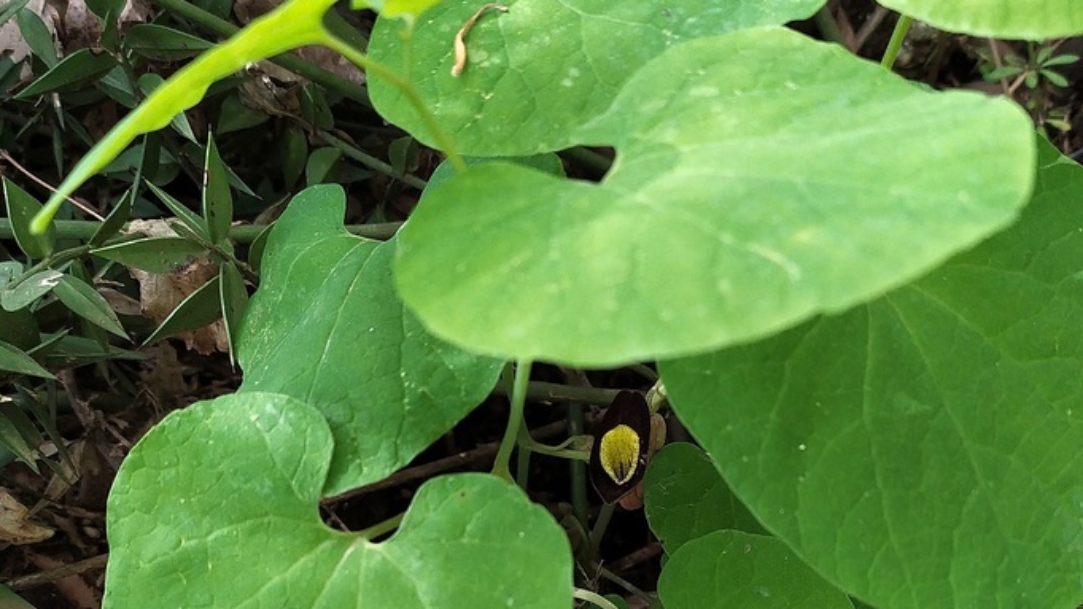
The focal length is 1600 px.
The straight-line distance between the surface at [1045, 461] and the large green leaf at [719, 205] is nine centimetres.
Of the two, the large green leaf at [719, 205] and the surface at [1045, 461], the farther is the surface at [1045, 461].
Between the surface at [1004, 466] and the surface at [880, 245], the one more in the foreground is the surface at [880, 245].
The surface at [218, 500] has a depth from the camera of twenty-eight centimetres.
